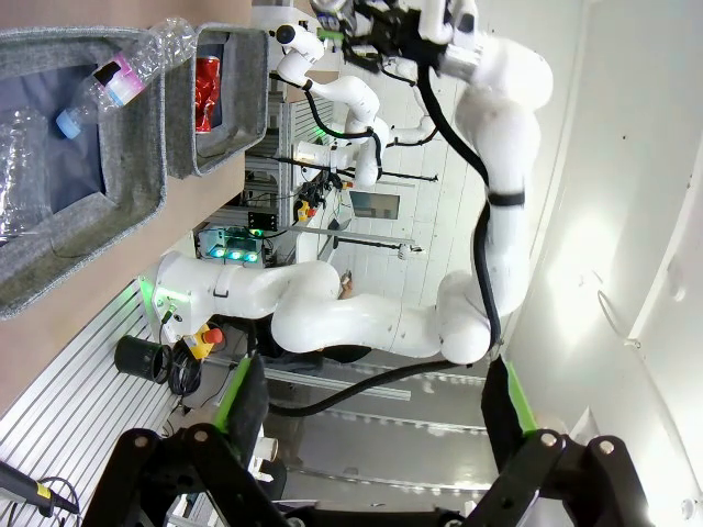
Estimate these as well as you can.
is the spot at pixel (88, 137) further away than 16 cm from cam yes
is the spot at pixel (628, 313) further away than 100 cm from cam yes
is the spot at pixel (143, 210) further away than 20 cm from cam yes
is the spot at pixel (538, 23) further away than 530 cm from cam no
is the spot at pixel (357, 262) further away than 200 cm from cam yes
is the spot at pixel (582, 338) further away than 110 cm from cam yes
